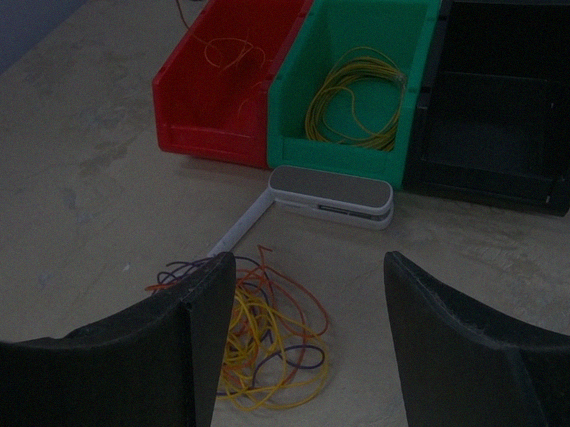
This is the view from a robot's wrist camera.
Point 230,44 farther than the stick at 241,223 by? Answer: Approximately 10.5 cm
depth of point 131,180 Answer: Approximately 42.3 cm
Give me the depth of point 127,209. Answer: Approximately 40.3 cm
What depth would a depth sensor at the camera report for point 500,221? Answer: Approximately 30.4 cm
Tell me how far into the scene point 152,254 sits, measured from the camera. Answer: Approximately 36.7 cm
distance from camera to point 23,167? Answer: Approximately 47.5 cm
